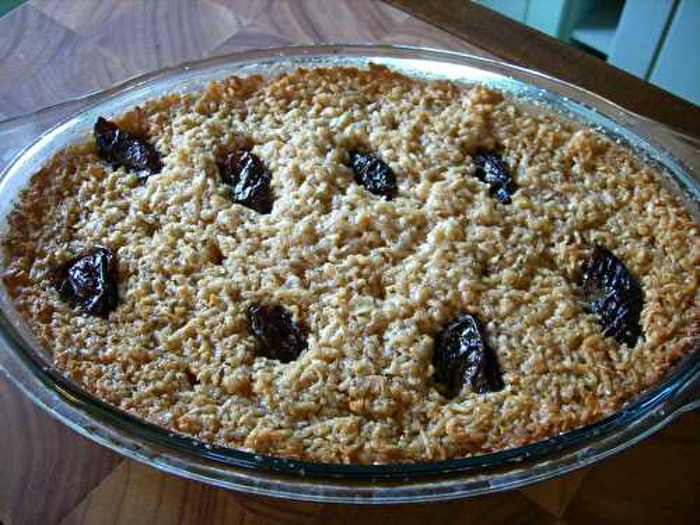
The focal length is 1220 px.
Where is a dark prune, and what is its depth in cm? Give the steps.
Location: (612, 296)
Endpoints: (594, 247), (632, 345)
Span in the image = √((632 − 594)² + (345 − 247)²) = 105 px
Actual span ≈ 3.9 cm
Depth = focal length × actual span / span in the image = 1220 × 3.9 / 105 = 45.3 cm
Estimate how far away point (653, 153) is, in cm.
49.2
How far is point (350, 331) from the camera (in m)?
0.440
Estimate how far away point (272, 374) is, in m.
0.430
